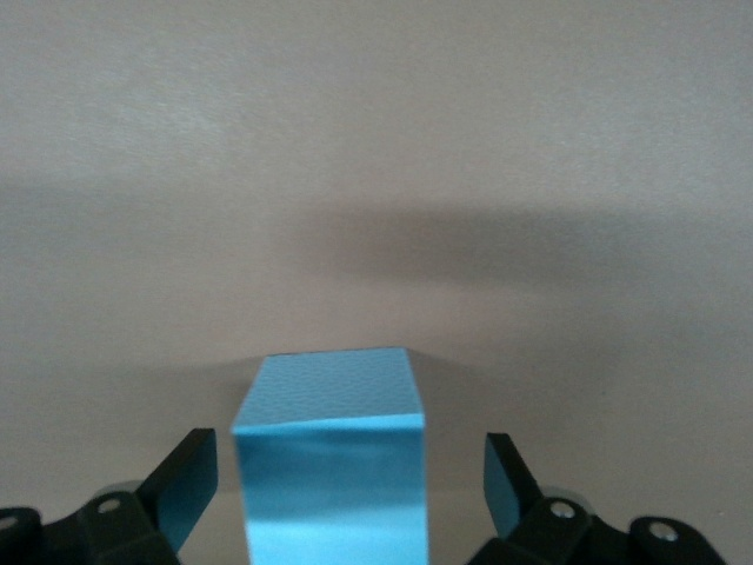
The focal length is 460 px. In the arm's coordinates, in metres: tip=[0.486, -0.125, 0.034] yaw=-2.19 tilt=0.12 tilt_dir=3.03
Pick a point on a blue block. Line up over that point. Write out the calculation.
Blue block: pixel (331, 472)
Going straight down, the gripper lands at: (351, 460)
Error right in the picture ≈ -0.007 m
Error up in the picture ≈ 0.011 m (measured in the arm's xy plane; from this camera angle, the point appears below the landing spot)
Picture right, in the arm's axes = (cos(yaw), sin(yaw)) = (cos(-2.19), sin(-2.19)) = (-0.580, -0.814)
Picture up, in the arm's axes = (-sin(yaw), cos(yaw)) = (0.814, -0.580)
Move = error right * picture right + error up * picture up = -0.007 * (-0.580, -0.814) + 0.011 * (0.814, -0.580) = (0.013, -0.001) m
Goal = tip + move = (0.486, -0.125) + (0.013, -0.001) = (0.499, -0.126) m
Length of the move = sqrt(0.013^2 + (-0.001)^2) = 0.013 m
Already lined up (within 0.02 m)? 0.013 < 0.02, so yes
